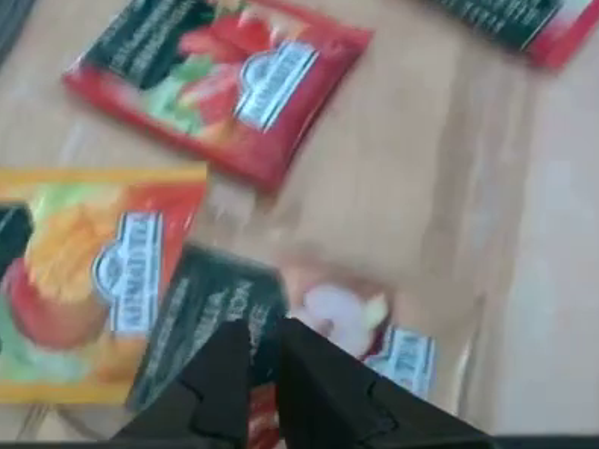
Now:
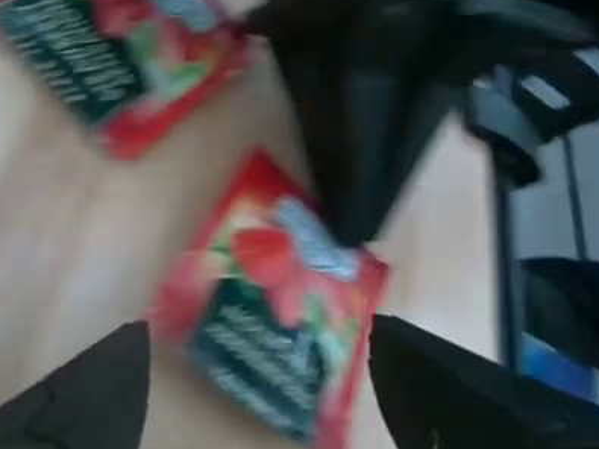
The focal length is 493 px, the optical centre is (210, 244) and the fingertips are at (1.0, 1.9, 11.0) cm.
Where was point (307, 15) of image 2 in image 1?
out of view
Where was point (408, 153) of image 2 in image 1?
out of view
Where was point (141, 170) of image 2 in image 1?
[569, 78]
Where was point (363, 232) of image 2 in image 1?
out of view
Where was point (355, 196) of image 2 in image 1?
out of view
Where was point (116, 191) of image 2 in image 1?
[551, 99]
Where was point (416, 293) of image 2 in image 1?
out of view
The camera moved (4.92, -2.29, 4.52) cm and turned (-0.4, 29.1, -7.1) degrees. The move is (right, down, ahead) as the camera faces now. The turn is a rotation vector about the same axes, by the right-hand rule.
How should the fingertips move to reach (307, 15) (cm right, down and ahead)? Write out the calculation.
In image 1: out of view, so can't triangulate
Depth by eye ~ 14.2 cm
Right of the camera = (x - centre x) * depth / focal length = (307 - 210) * 14.2 / 493 = 2.8 cm
Down from the camera = (y - centre y) * depth / focal length = (15 - 244) * 14.2 / 493 = -6.6 cm
From the fingertips = (right, down, depth) - fingertips = (2.8, -6.6, 14.2) - (1.0, 1.9, 11.0) = (1.8, -8.5, 3.2) cm
Is that point where the fingertips would close? no
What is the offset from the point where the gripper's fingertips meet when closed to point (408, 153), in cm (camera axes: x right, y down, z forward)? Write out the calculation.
In image 1: out of view, so can't triangulate
Depth by eye ~ 14.0 cm
Right of the camera = (x - centre x) * depth / focal length = (408 - 210) * 14.0 / 493 = 5.6 cm
Down from the camera = (y - centre y) * depth / focal length = (153 - 244) * 14.0 / 493 = -2.6 cm
From the fingertips = (right, down, depth) - fingertips = (5.6, -2.6, 14.0) - (1.0, 1.9, 11.0) = (4.6, -4.5, 3.0) cm
Is that point where the fingertips would close? no
